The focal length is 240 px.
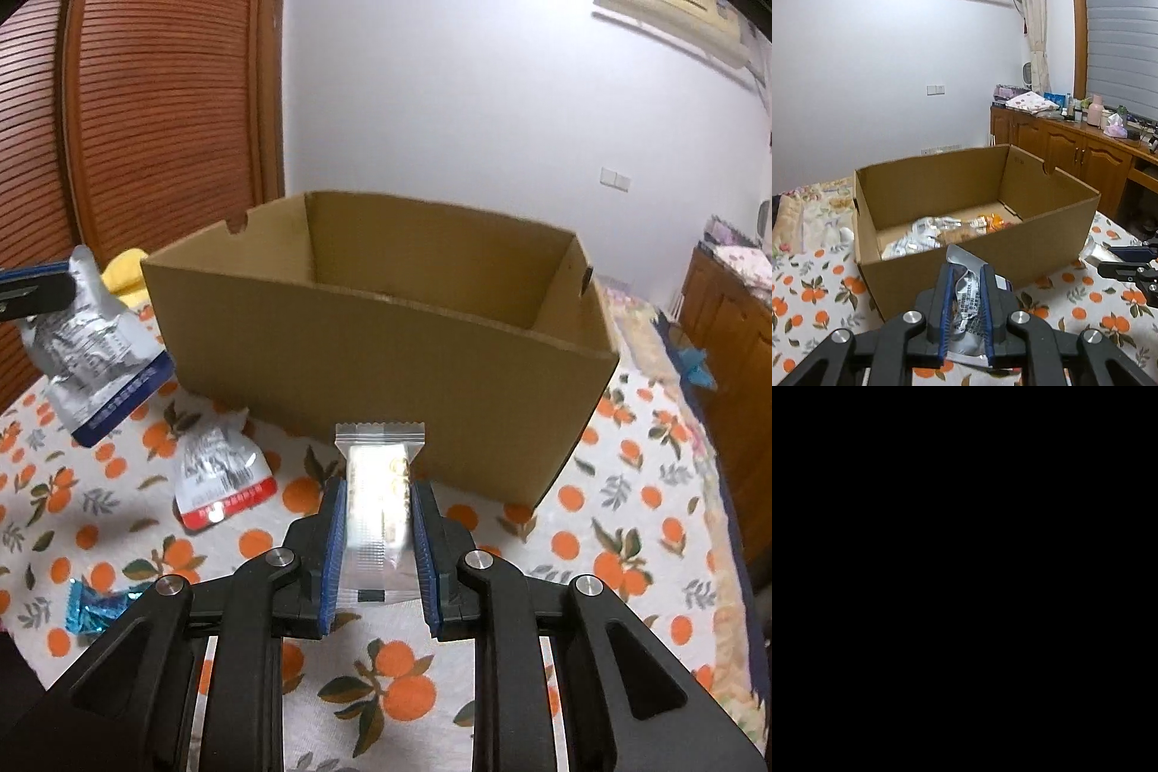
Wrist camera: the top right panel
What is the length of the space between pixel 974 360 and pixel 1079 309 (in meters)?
0.156

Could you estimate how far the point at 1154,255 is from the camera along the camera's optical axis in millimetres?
175

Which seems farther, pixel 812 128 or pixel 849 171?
pixel 849 171

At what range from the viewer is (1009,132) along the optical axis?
2.153m

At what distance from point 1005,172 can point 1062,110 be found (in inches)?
62.05

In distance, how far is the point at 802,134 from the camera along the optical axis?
158.8 centimetres

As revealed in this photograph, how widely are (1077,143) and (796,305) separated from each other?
1655 millimetres

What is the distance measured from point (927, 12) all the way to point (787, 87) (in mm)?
1339

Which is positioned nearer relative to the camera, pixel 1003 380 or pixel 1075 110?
pixel 1003 380

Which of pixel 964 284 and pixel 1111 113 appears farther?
pixel 1111 113

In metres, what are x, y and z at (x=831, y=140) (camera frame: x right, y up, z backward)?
(-1.135, 0.462, -1.745)

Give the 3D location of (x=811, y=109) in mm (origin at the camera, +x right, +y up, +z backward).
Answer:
(-1257, 710, -1550)

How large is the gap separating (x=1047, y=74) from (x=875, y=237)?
7.143ft

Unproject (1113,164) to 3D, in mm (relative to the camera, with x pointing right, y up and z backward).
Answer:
(901, 191, -1228)

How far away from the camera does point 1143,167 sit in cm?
111.9

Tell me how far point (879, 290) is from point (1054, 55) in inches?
91.47

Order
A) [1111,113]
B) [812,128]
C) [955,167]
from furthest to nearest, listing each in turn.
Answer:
[812,128], [1111,113], [955,167]

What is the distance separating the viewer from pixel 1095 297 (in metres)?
0.270

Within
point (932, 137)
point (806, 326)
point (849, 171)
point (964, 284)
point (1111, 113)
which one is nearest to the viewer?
point (964, 284)

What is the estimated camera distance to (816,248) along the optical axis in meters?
0.726

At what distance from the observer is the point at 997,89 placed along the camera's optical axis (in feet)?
7.176

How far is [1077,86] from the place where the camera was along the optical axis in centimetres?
171.7

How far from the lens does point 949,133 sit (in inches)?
88.58
